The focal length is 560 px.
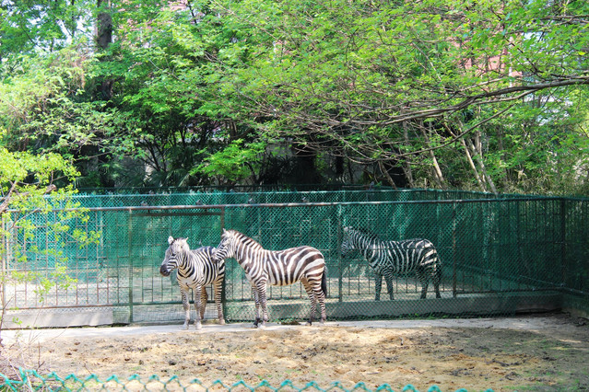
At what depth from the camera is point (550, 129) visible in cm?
1298

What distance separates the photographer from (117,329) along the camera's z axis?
364 inches

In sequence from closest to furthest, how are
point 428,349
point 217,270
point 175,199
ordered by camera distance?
point 428,349 < point 217,270 < point 175,199

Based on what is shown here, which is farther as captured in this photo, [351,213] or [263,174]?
[263,174]

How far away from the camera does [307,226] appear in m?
13.5

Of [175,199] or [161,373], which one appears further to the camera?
[175,199]

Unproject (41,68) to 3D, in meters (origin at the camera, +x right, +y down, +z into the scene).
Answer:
(-8.18, -4.14, 18.17)

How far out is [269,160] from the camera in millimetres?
19312

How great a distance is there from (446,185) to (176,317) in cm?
894

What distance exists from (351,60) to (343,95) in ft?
3.72

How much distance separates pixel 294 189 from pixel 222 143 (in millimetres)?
3831

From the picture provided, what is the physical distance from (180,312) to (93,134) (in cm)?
959

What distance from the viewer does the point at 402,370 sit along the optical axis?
7102 millimetres

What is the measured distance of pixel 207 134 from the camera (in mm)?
20719

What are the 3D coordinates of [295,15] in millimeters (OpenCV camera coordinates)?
(19, -3790, 11734)

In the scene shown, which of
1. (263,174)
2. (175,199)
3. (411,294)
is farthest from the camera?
(263,174)

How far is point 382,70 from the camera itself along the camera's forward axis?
436 inches

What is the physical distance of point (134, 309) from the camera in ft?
32.5

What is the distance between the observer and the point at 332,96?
9906 millimetres

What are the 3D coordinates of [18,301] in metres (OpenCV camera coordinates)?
(-5.11, 1.96, 10.41)

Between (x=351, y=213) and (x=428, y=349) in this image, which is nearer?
(x=428, y=349)

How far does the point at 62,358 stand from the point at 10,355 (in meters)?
2.16

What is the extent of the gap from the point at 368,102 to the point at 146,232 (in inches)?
228
